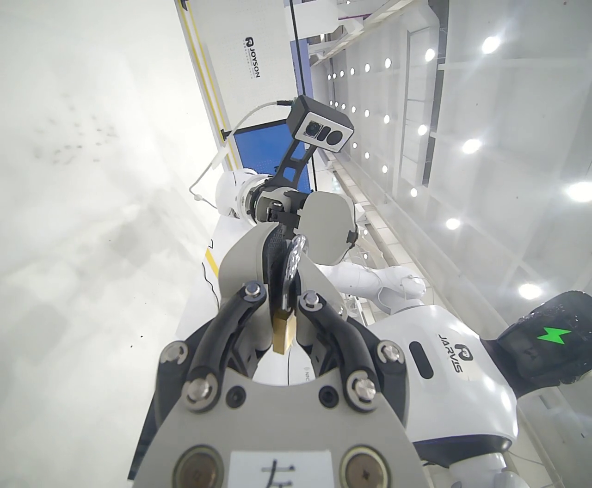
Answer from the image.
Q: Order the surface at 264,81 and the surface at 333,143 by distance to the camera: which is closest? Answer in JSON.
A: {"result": "surface at 333,143"}
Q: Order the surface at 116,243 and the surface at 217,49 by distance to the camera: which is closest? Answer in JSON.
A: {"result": "surface at 116,243"}
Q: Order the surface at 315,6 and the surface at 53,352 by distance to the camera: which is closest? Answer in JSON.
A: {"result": "surface at 53,352"}
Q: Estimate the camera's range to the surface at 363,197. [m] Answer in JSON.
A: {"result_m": 8.90}
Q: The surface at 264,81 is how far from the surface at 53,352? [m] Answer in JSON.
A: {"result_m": 3.13}
